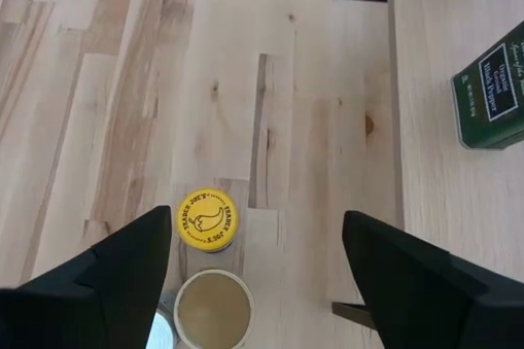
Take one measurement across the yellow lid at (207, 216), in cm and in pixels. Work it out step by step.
Actual size ≈ 4.7 cm
Opposite edges: (207, 188), (207, 250)
Apparent size = 250 - 188 = 62 px
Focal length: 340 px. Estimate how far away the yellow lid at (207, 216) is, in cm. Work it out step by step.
Distance = focal length × actual size / apparent size = 340 × 4.7 / 62 = 25.8 cm
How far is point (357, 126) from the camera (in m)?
0.396
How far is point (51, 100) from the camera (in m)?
0.407
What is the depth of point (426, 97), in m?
0.244
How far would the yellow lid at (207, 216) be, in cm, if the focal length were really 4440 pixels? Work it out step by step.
Distance = focal length × actual size / apparent size = 4440 × 4.7 / 62 = 336.6 cm
